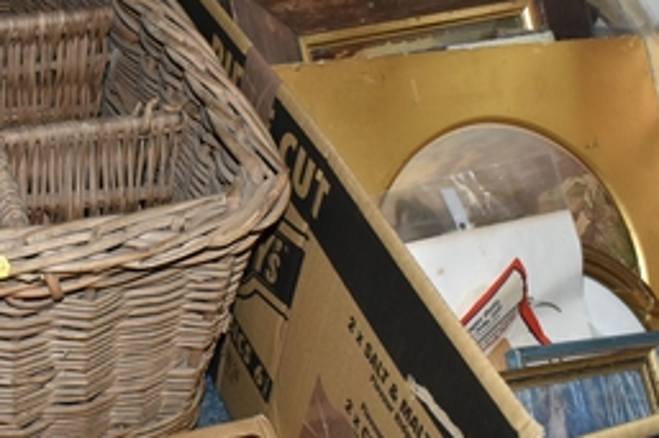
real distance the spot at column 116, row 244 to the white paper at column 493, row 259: 0.28 m.
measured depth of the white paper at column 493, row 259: 1.15 m.
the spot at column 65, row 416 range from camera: 1.13 m.
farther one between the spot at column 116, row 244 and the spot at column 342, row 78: The spot at column 342, row 78.
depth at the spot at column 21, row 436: 1.13 m.
